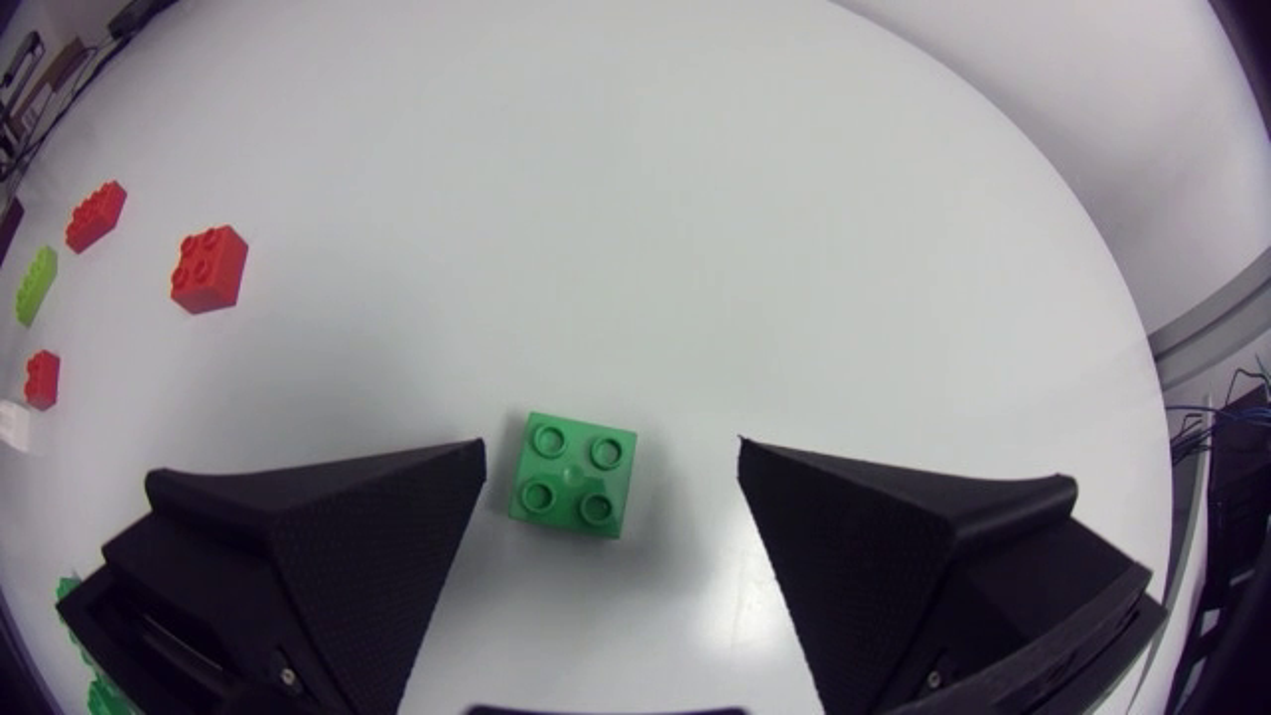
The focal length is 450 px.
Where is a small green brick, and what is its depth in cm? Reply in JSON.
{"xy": [576, 459], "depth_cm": 12.1}
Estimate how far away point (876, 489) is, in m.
0.060
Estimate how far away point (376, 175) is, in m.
0.173
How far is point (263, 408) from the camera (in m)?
0.130
